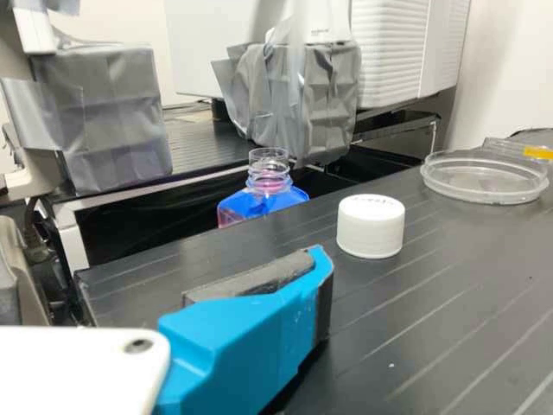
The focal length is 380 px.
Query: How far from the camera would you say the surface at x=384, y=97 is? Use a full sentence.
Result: The picture puts the surface at x=384, y=97 at a depth of 0.456 metres.
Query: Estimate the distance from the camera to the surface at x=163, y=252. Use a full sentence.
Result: From the viewpoint of this photo, the surface at x=163, y=252 is 0.240 metres away.
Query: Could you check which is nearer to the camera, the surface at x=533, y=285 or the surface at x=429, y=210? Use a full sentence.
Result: Between the surface at x=533, y=285 and the surface at x=429, y=210, the one more in the foreground is the surface at x=533, y=285.
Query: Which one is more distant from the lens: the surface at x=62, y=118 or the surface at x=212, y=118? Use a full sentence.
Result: From the camera's viewpoint, the farther of the surface at x=62, y=118 and the surface at x=212, y=118 is the surface at x=212, y=118.
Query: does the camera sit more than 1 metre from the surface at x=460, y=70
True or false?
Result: false
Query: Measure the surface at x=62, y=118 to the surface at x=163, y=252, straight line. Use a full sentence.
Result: From the surface at x=62, y=118 to the surface at x=163, y=252 it is 0.148 metres.
